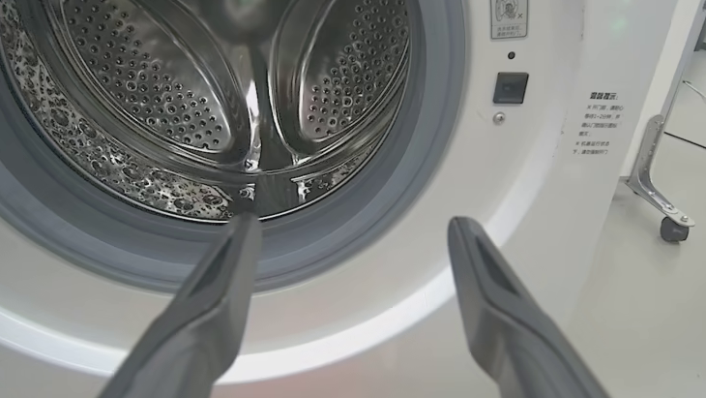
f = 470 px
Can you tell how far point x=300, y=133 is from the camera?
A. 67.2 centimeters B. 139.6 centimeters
A

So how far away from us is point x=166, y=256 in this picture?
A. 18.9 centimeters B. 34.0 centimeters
B

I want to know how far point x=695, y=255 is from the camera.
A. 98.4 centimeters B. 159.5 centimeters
A

